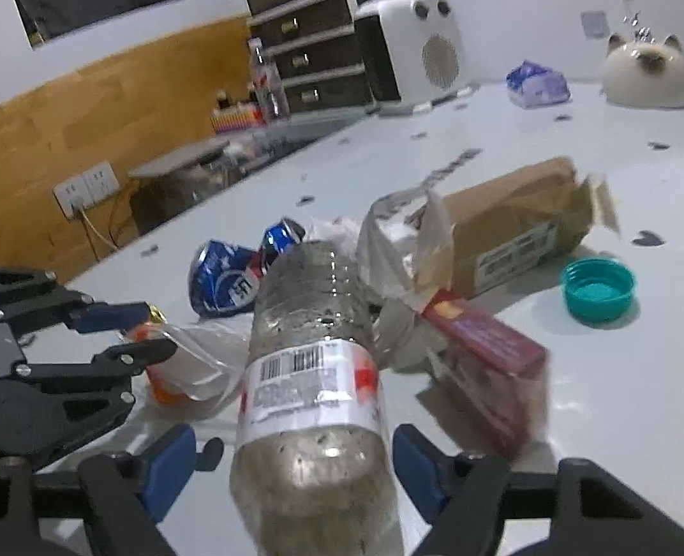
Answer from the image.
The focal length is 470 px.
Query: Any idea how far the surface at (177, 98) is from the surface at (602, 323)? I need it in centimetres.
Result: About 128.4 centimetres, straight-line.
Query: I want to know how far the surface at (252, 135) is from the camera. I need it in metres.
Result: The surface at (252, 135) sits about 1.115 metres away.
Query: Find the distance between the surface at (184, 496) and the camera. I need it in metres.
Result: Approximately 0.224 metres.
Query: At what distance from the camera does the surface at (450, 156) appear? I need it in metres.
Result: Maybe 0.600 metres.
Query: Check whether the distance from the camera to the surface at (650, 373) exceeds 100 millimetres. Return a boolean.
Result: true
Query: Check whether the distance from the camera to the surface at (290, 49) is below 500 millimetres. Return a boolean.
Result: false
